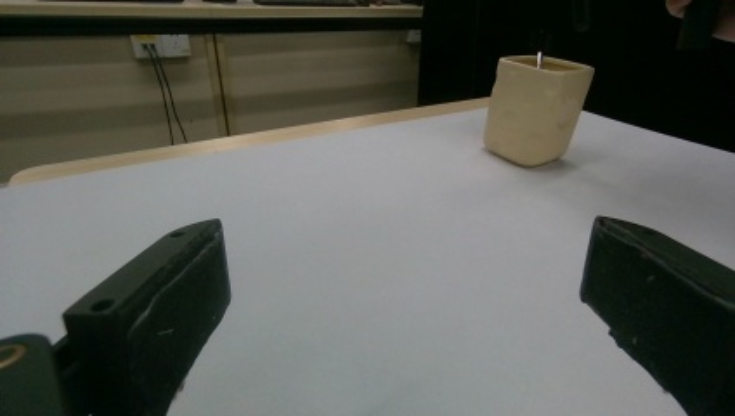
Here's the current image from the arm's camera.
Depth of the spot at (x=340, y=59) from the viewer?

Approx. 1636 millimetres

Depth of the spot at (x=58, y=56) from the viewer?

Approx. 1113 millimetres

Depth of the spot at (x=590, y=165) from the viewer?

Approx. 451 millimetres

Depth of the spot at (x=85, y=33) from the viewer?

Approx. 849 millimetres

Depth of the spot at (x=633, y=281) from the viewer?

Approx. 76 millimetres

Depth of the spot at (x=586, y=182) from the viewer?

Approx. 411 millimetres

